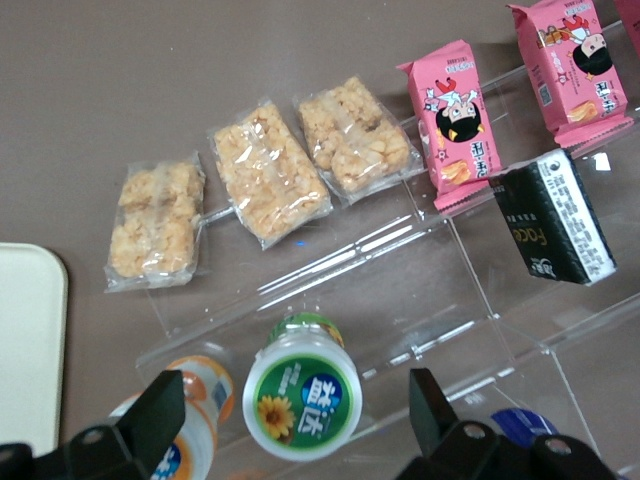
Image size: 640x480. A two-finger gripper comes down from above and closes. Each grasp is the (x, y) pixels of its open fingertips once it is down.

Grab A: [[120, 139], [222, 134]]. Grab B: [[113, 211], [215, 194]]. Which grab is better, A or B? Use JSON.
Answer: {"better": "B", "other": "misses"}

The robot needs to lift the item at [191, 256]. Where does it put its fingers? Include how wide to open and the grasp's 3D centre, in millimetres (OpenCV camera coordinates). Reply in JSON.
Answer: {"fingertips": [[109, 231], [217, 230]], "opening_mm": 89, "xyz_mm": [-132, -8, 316]}

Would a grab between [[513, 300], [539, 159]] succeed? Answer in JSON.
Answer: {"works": false, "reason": "slips"}

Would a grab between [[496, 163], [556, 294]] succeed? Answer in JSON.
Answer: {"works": true}

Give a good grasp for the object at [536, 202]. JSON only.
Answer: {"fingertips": [[496, 258], [585, 177]]}

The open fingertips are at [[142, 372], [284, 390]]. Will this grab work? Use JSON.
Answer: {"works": false, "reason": "finger_hits_object"}

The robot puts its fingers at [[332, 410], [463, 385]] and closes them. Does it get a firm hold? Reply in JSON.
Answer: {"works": false, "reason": "finger_hits_object"}

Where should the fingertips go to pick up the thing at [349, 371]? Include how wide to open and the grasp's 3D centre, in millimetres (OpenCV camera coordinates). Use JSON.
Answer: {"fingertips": [[233, 372], [375, 384]], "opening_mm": 76, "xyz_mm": [-10, 73, 204]}

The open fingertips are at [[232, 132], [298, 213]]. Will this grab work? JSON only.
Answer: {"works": false, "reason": "too_narrow"}

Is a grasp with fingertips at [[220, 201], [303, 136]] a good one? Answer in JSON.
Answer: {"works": true}

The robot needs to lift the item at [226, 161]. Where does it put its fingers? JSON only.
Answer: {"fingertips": [[219, 198], [311, 148]]}

